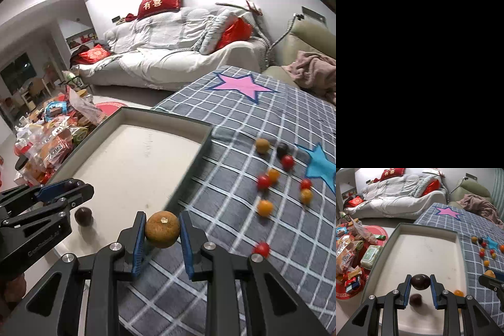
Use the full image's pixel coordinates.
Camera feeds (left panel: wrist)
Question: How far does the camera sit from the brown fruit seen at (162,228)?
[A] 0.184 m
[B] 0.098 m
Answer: [B] 0.098 m

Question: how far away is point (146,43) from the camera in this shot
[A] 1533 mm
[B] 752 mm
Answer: [A] 1533 mm

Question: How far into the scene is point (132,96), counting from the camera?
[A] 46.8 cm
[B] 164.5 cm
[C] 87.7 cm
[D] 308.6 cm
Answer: [B] 164.5 cm

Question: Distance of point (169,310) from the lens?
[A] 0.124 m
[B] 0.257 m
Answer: [A] 0.124 m

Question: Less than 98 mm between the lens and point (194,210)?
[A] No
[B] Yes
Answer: [A] No

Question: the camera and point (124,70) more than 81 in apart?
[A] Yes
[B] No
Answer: [B] No

